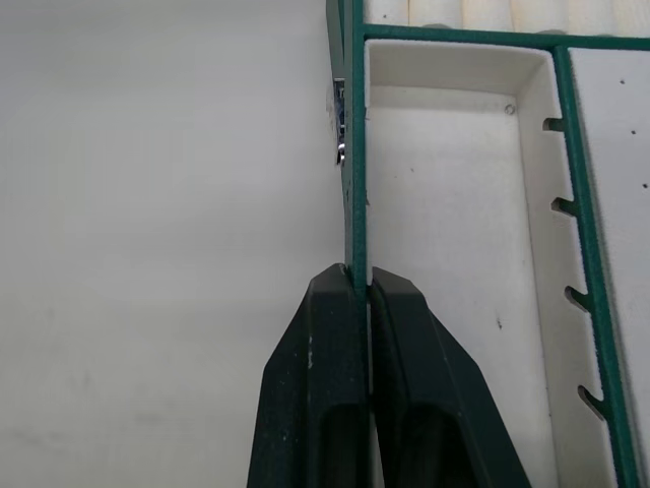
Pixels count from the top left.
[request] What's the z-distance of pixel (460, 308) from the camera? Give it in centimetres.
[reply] Approximately 10.9 cm.
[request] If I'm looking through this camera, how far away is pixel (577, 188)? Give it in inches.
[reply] Approximately 4.0 in.
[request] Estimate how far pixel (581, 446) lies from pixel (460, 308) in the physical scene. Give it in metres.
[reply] Approximately 0.041 m.
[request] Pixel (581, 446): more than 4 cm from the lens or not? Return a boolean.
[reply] True
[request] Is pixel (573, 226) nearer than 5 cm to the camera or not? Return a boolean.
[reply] False
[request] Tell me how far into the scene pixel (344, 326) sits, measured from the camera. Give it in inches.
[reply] Approximately 2.7 in.
